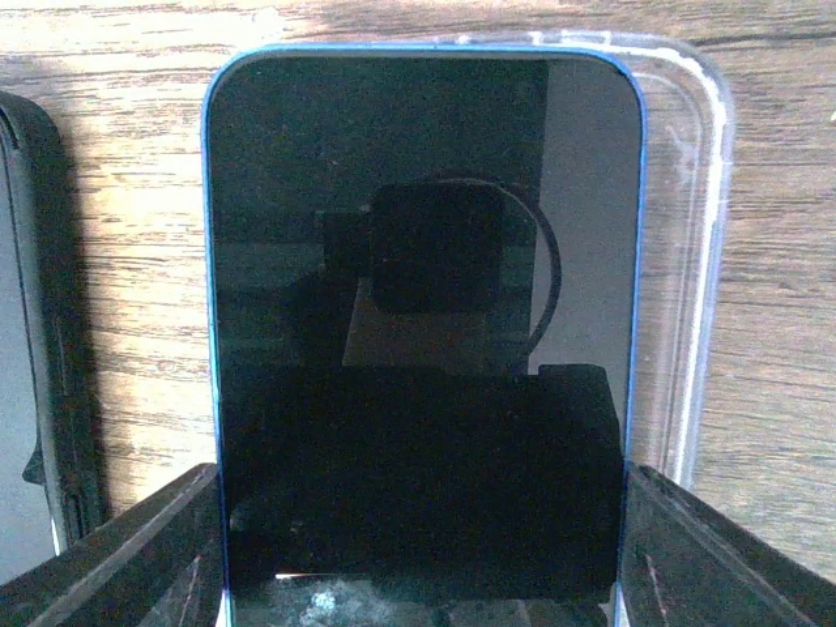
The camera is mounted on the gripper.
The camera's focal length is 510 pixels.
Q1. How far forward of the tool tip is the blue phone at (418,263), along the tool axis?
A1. Approx. 0.007 meters.

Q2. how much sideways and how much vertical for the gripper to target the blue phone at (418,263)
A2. Left by 0.001 meters, up by 0.044 meters.

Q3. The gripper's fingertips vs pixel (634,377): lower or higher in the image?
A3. Lower.

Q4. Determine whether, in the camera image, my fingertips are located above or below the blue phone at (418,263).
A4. Below.

